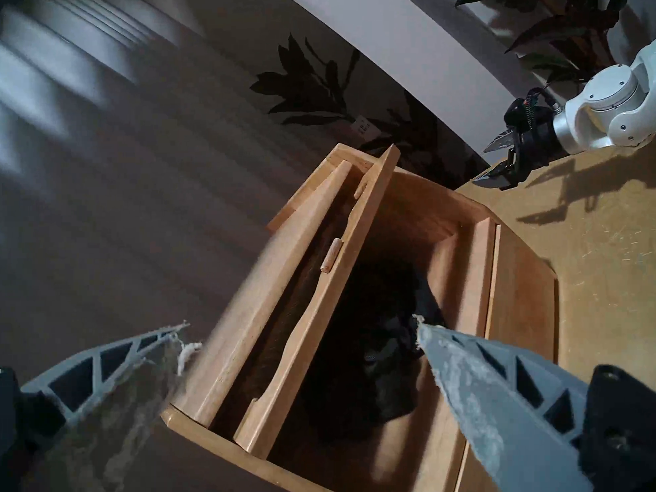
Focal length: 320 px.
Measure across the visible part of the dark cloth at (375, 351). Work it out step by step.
True size ≈ 25.4 cm
Opposite edges: (342, 439), (409, 264)
Size in the image = sqrt((409 - 342)^2 + (439 - 264)^2) = 187 px
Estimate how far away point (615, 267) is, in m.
0.383
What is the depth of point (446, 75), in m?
0.915
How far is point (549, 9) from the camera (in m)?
0.881
